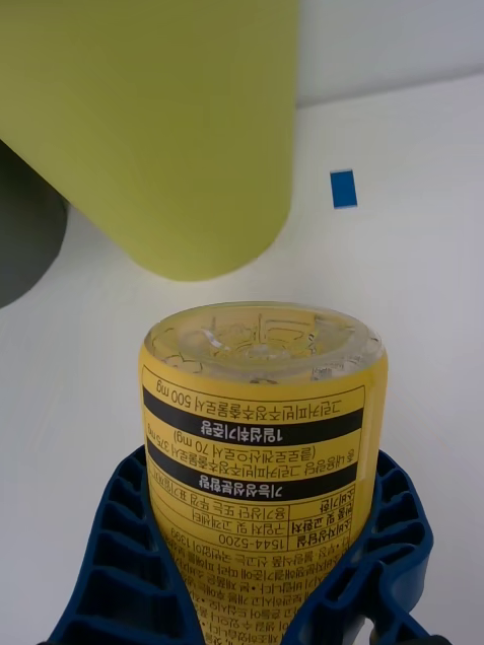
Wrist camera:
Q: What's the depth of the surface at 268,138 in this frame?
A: The depth of the surface at 268,138 is 22.5 cm.
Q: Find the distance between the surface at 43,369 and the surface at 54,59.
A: The Euclidean distance from the surface at 43,369 to the surface at 54,59 measures 25.1 cm.
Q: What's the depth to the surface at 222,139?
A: From where the picture was taken, the surface at 222,139 is about 19.5 cm away.
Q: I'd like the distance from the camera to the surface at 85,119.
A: In camera coordinates, the surface at 85,119 has a depth of 15.9 cm.
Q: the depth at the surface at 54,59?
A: The surface at 54,59 has a depth from the camera of 13.1 cm.
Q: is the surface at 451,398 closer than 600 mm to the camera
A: yes
